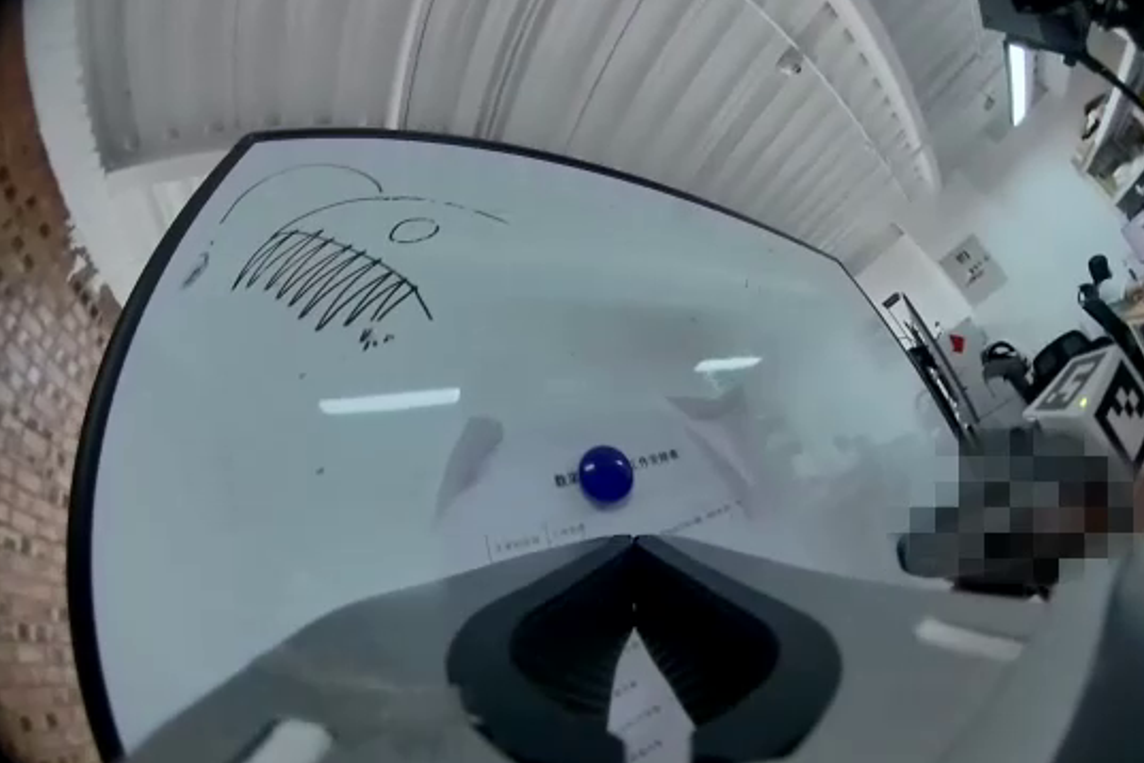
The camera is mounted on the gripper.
Input: How wide does the small blue ball measure?
Output: Approximately 2.6 centimetres.
